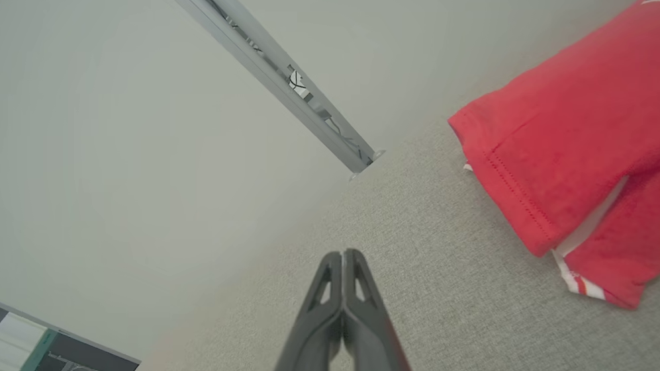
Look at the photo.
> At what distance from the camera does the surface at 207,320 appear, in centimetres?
50.6 centimetres
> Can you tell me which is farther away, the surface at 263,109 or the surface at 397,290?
the surface at 263,109
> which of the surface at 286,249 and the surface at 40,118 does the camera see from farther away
the surface at 40,118
